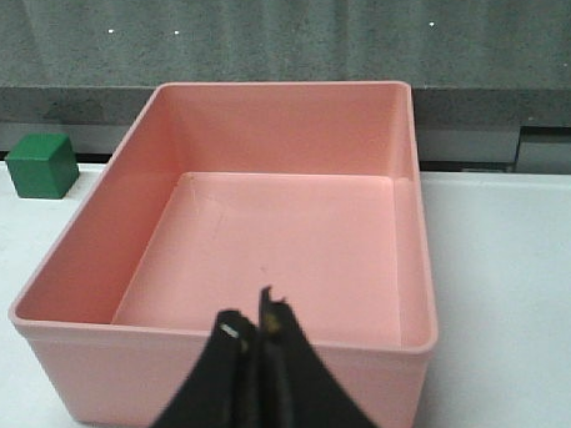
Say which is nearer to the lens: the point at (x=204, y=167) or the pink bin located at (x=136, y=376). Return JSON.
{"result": "pink bin located at (x=136, y=376)"}

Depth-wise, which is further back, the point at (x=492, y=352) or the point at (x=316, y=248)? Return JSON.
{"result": "point at (x=316, y=248)"}

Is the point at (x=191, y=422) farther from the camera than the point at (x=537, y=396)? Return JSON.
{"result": false}

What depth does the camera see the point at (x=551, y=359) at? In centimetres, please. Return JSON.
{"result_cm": 44.1}

